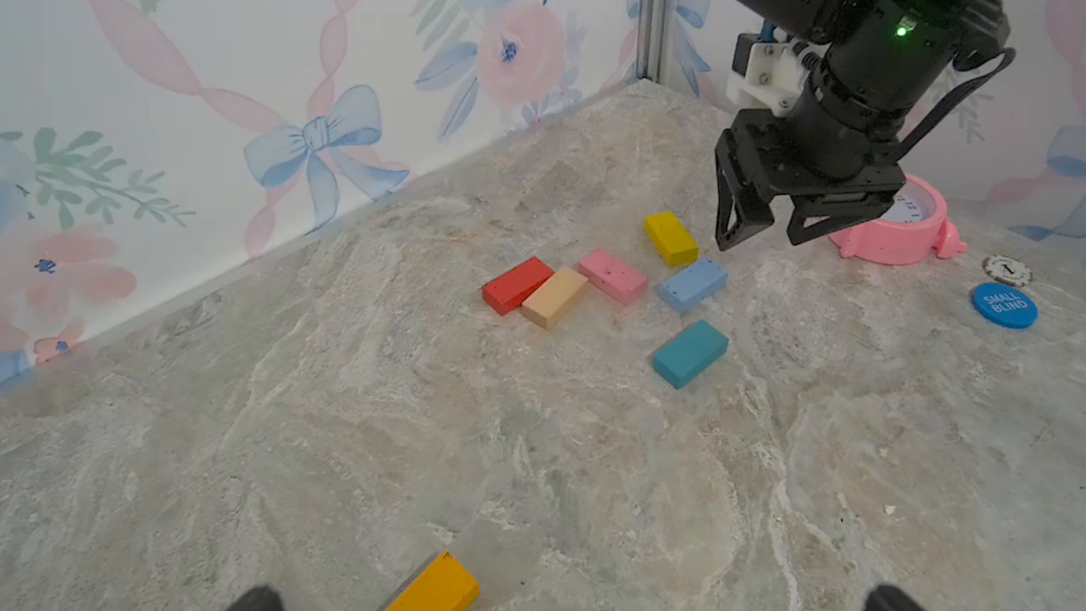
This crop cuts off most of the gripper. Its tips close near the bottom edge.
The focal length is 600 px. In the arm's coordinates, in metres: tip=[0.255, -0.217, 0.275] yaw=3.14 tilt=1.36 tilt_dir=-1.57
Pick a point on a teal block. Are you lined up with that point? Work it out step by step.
Teal block: pixel (692, 352)
Going straight down, the gripper lands: below the picture
Offset right in the picture ≈ 0.089 m
Offset up in the picture ≈ 0.286 m
Picture right, in the arm's axes = (cos(yaw), sin(yaw)) = (cos(3.14), sin(3.14)) = (-1.000, 0.002)
Picture up, in the arm's axes = (-sin(yaw), cos(yaw)) = (-0.002, -1.000)
Move = offset right × picture right + offset up × picture up = 0.089 × (-1.000, 0.002) + 0.286 × (-0.002, -1.000) = (-0.090, -0.286) m
Goal = tip + move = (0.255, -0.217) + (-0.090, -0.286) = (0.165, -0.503) m
Distance to move = √((-0.090)² + (-0.286)²) = 0.300 m
Lined up (within 0.02 m)? 0.300 ≥ 0.02, so no
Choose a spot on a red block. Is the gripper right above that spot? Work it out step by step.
Red block: pixel (502, 292)
Going straight down, the gripper lands: below the picture
Offset right in the picture ≈ -0.067 m
Offset up in the picture ≈ 0.352 m
Picture right, in the arm's axes = (cos(yaw), sin(yaw)) = (cos(3.14), sin(3.14)) = (-1.000, 0.002)
Picture up, in the arm's axes = (-sin(yaw), cos(yaw)) = (-0.002, -1.000)
Move = offset right × picture right + offset up × picture up = -0.067 × (-1.000, 0.002) + 0.352 × (-0.002, -1.000) = (0.066, -0.352) m
Goal = tip + move = (0.255, -0.217) + (0.066, -0.352) = (0.321, -0.569) m
Distance to move = √(0.066² + (-0.352)²) = 0.358 m
Lined up (within 0.02 m)? 0.358 ≥ 0.02, so no
